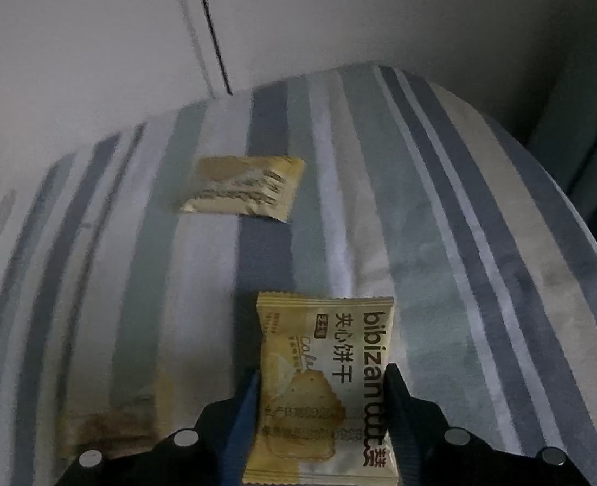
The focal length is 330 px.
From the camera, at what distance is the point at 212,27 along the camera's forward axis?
0.799ft

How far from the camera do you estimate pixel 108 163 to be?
255 mm

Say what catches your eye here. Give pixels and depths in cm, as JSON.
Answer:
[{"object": "brownish packet", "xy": [117, 420], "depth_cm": 12.1}, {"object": "striped cloth", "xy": [459, 256], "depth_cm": 15.5}, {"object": "yellow biscuit packet", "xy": [323, 365], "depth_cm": 9.7}]

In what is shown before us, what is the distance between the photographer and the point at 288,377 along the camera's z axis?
96 mm

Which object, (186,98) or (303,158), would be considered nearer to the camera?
(303,158)

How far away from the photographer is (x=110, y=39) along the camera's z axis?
0.728ft

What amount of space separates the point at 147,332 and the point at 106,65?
248mm

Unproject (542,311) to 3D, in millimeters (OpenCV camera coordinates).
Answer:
(118, 30, 129)

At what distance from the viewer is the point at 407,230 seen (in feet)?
0.550

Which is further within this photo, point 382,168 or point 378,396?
point 382,168

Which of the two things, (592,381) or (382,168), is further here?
(382,168)

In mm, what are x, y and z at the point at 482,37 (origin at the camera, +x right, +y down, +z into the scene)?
(190, -233, 273)

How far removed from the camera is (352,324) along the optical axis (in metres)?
0.104

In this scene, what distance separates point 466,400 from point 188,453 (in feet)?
0.360

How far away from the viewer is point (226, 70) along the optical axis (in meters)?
0.277

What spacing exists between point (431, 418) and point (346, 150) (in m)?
0.175

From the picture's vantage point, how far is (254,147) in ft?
0.741

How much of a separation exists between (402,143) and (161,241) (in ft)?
0.539
